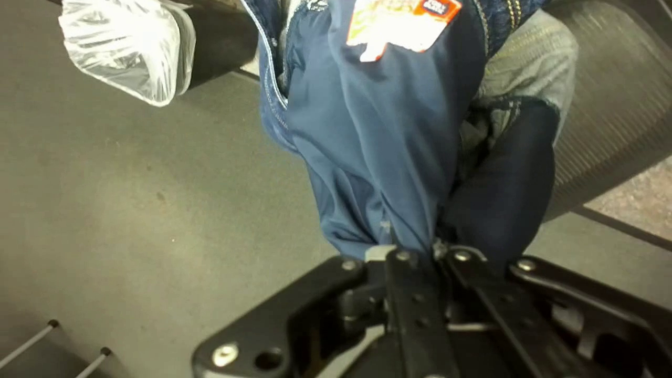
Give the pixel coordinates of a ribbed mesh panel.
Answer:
(614, 105)

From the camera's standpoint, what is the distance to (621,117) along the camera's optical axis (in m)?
0.807

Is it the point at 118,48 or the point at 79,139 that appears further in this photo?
the point at 79,139

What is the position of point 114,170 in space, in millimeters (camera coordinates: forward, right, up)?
(1965, -1139, 97)

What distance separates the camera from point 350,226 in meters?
0.150

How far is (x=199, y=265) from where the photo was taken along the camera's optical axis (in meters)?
2.066

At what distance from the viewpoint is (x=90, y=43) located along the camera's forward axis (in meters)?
1.101

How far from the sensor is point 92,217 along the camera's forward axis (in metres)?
2.169

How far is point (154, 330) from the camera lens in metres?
2.449

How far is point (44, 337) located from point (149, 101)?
2860 mm

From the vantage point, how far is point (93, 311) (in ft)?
8.453

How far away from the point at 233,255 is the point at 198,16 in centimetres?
120.4

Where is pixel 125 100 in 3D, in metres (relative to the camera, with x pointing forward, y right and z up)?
(1.756, -0.965, 0.407)

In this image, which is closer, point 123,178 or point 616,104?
point 616,104

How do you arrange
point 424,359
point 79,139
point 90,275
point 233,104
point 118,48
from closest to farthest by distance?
point 424,359 → point 118,48 → point 233,104 → point 79,139 → point 90,275

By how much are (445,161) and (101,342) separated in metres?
3.266

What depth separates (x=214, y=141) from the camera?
1.699 m

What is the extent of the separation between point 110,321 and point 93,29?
215.8 cm
